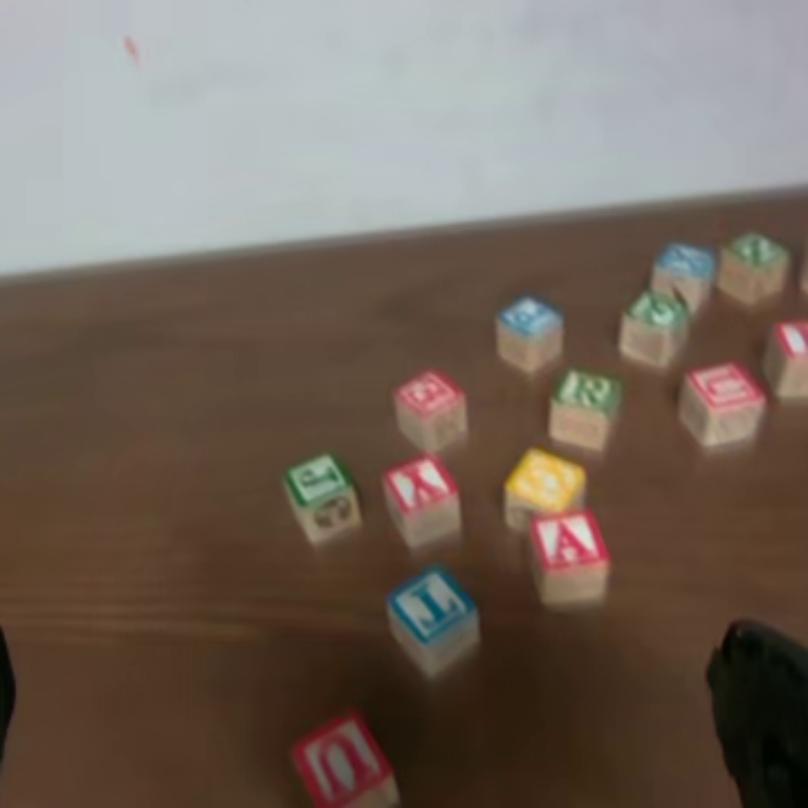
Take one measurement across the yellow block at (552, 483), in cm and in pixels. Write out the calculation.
Actual size: about 3.1 cm
Opposite edges: (516, 467), (575, 494)
Apparent size = sqrt((575 - 516)^2 + (494 - 467)^2) = 65 px
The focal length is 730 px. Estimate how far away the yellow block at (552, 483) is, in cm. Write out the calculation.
Distance = focal length * actual size / apparent size = 730 * 3.1 / 65 = 34.8 cm
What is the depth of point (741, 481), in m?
0.378
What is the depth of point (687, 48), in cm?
49.4
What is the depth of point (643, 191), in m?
0.568
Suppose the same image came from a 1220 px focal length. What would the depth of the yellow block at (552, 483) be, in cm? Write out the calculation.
Distance = focal length * actual size / apparent size = 1220 * 3.1 / 65 = 58.2 cm
